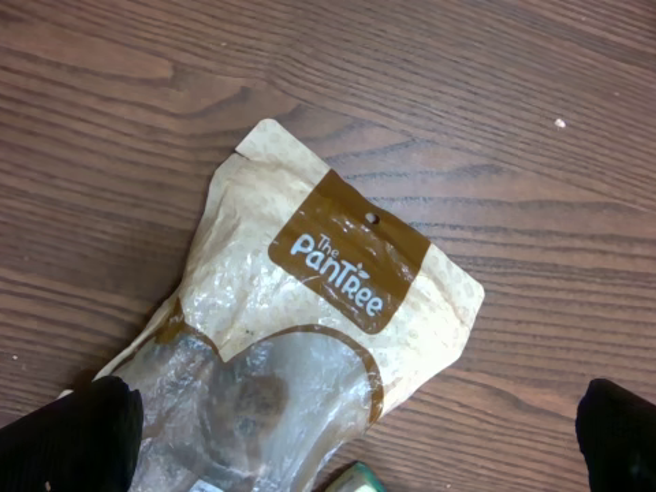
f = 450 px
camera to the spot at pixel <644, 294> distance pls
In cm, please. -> 26.3 cm
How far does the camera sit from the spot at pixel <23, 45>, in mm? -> 222 mm
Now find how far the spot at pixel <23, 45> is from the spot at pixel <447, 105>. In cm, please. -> 21.9 cm
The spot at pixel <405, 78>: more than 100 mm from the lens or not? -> yes
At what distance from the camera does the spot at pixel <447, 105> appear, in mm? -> 245 mm
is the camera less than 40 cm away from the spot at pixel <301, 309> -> yes
